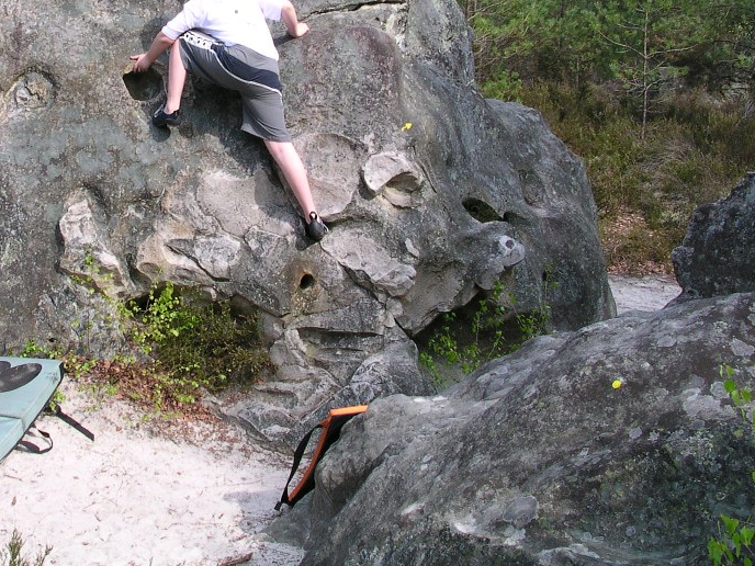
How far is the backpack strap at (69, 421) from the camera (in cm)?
525.0
